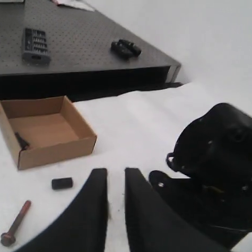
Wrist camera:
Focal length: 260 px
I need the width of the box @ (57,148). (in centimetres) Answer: roughly 16 cm
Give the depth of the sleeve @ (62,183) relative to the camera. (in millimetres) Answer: 440 mm or so.
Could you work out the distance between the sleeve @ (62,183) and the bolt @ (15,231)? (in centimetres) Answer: Just about 10 cm.
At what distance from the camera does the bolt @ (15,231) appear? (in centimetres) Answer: About 36 cm from the camera.
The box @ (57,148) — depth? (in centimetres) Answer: 47 cm from the camera.
